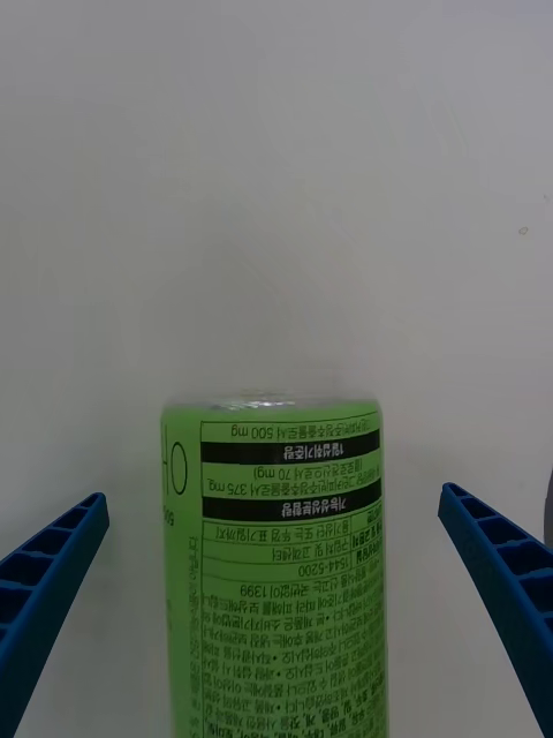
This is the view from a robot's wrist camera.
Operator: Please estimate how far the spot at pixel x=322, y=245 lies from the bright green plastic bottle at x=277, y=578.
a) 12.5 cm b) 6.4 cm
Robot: a)
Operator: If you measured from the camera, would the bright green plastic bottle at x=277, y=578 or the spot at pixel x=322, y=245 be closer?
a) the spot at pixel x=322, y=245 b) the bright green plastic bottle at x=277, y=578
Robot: b)
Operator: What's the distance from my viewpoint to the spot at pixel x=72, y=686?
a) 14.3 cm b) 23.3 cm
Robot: a)
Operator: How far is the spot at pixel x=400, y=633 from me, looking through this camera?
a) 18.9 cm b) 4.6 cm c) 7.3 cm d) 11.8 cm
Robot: a)
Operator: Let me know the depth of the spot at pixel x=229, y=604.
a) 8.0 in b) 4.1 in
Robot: b)
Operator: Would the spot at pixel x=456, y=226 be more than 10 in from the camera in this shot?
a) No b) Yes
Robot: a)
